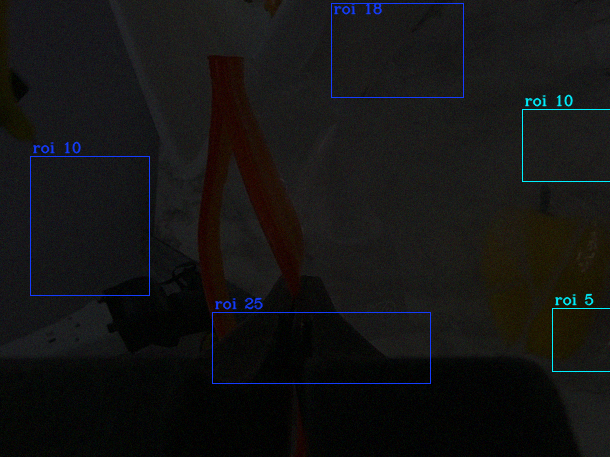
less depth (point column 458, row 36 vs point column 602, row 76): point column 602, row 76
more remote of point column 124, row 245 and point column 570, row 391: point column 124, row 245
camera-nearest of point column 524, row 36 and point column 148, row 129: point column 524, row 36
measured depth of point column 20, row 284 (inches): 27.4
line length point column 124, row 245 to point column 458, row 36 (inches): 27.2
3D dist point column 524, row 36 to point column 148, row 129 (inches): 26.1
